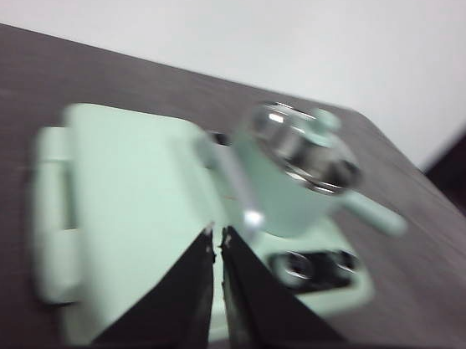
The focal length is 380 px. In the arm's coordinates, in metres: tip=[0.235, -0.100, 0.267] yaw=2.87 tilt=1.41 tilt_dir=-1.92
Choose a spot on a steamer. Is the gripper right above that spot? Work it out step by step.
Steamer: at (295, 174)
Spot straight below the gripper: below the image
Error right in the image ≈ 0.128 m
Error up in the image ≈ 0.234 m
Image right, in the arm's axes = (cos(yaw), sin(yaw)) = (cos(2.87), sin(2.87)) = (-0.963, 0.268)
Image up, in the arm's axes = (-sin(yaw), cos(yaw)) = (-0.268, -0.963)
Move = error right · image right + error up · image up = 0.128 · (-0.963, 0.268) + 0.234 · (-0.268, -0.963) = (-0.186, -0.191) m
Target = tip + move = (0.235, -0.100) + (-0.186, -0.191) = (0.049, -0.291) m
Distance to move = √((-0.186)² + (-0.191)²) = 0.267 m
Lined up (within 0.02 m)? 0.267 ≥ 0.02, so no
